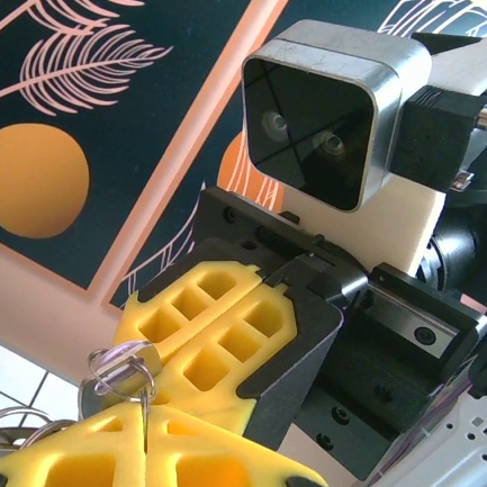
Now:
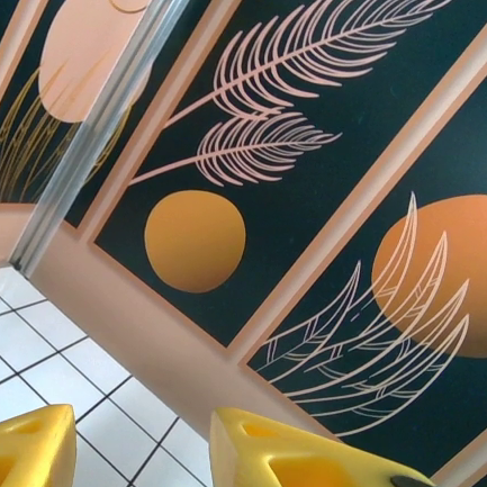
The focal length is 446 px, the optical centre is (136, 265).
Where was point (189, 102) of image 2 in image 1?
[0, 16]
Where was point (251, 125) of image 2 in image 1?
[76, 41]
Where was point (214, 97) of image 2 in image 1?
[28, 8]
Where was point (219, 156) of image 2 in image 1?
[46, 81]
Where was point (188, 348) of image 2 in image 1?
[47, 297]
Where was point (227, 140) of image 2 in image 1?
[52, 60]
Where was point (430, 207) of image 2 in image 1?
hidden
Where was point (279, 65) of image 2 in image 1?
out of view
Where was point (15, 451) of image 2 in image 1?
on the gripper
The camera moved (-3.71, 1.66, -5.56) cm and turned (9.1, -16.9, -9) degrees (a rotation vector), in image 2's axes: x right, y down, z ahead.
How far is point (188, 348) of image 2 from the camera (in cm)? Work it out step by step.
Same point in image 1: (47, 297)
Lens distortion: small
Corrected for the turn = (47, 297) rotated by (-9.1, 16.9, 9) degrees = (169, 365)
Shift in x = 169 - 188 = -19 px
Pixels from centre = 169 - 136 = 33 px
Depth = (focal length · move right - pixels from centre · move ahead) / shift = (446 · (-3.71) - 33 · (-5.56)) / (-19) = (-1654.66 - (-183.48)) / (-19) = -1471.18 / (-19) = 77.4 cm
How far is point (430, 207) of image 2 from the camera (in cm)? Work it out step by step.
Same point in image 1: hidden, so can't triangulate
Estimated depth ≈ 62.5 cm
